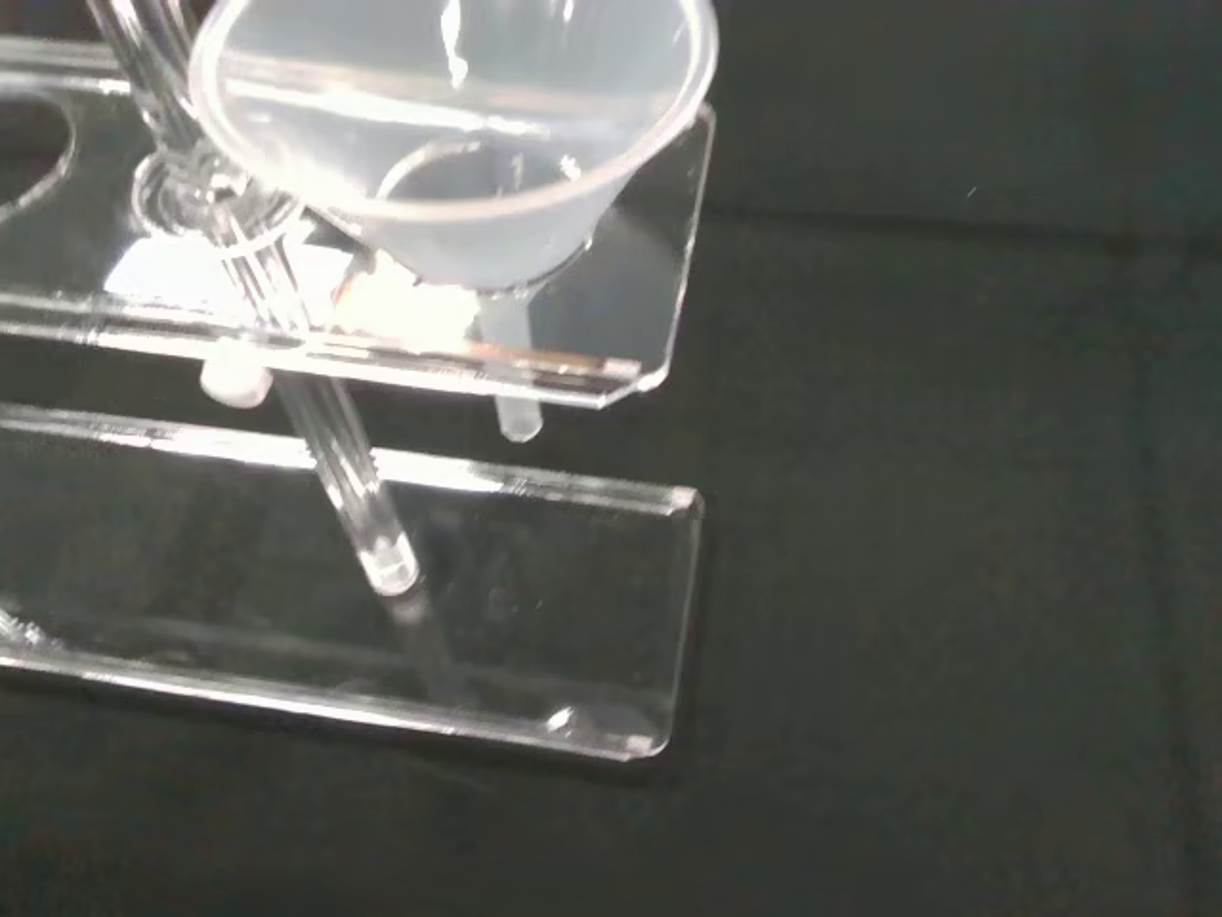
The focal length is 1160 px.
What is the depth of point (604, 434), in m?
0.427
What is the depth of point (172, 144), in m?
0.229
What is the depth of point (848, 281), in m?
0.463
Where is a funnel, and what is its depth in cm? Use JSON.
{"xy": [468, 134], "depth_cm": 23.3}
